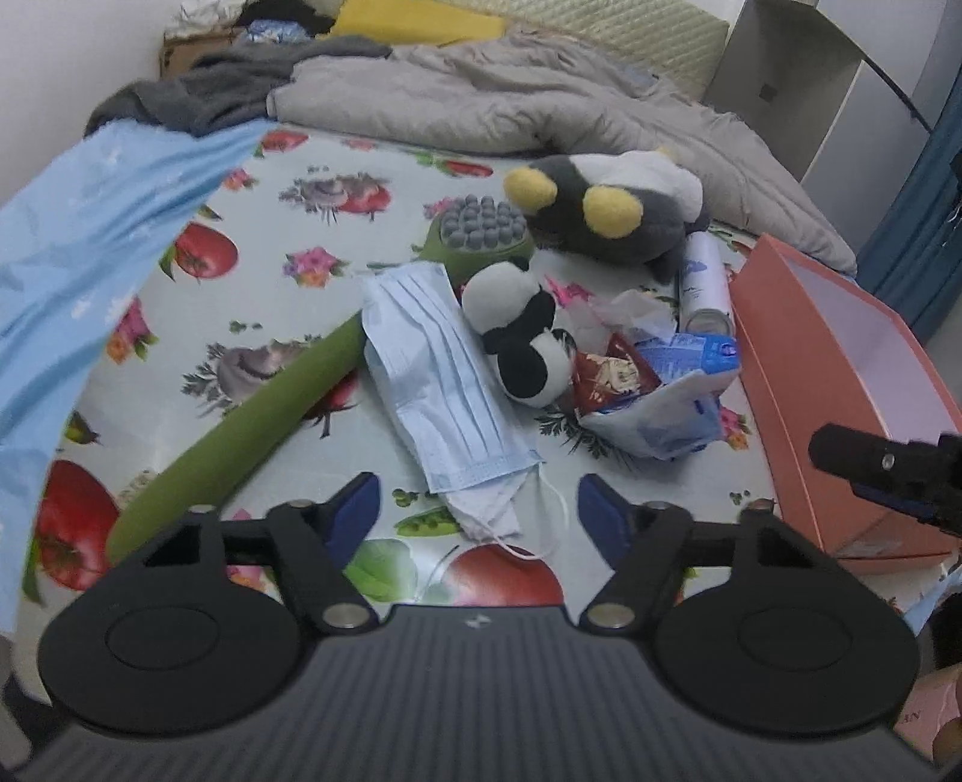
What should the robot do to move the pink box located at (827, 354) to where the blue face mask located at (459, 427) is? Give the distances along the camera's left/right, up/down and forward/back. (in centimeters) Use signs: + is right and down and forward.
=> -31, 5, -2
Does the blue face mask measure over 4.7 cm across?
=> Yep.
